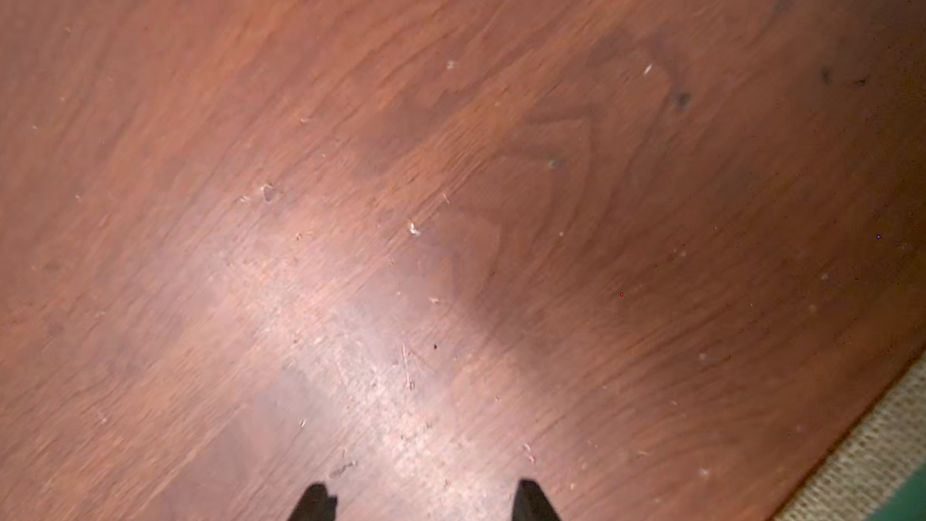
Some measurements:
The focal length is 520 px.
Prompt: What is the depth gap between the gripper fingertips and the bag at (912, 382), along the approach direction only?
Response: 0.042 m

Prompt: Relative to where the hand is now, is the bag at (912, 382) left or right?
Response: right

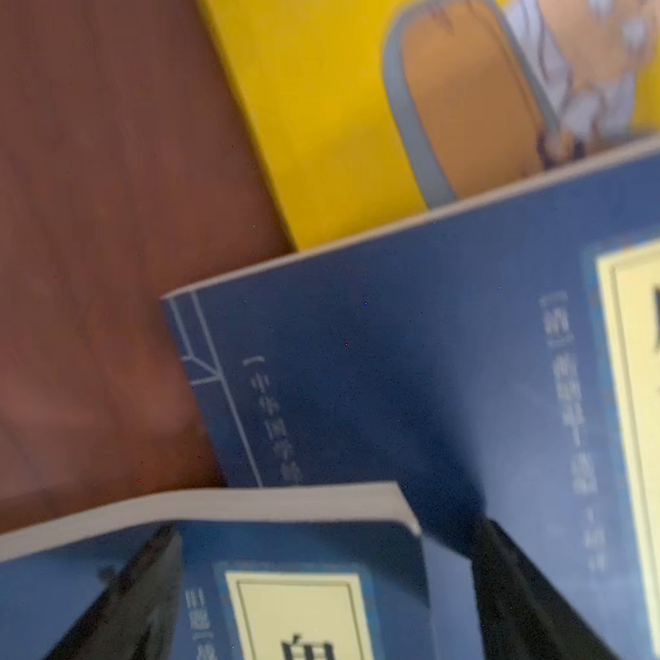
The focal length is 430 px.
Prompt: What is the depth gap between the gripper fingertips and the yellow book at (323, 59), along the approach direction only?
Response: 0.043 m

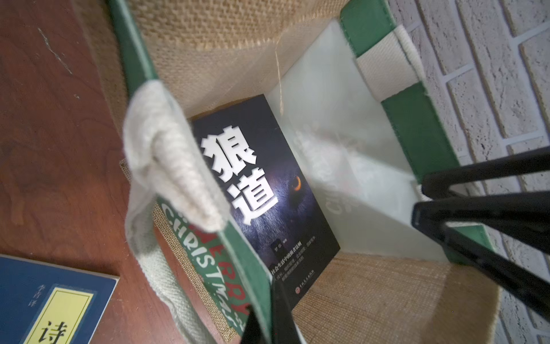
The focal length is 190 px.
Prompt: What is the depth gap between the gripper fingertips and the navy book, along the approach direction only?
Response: 0.047 m

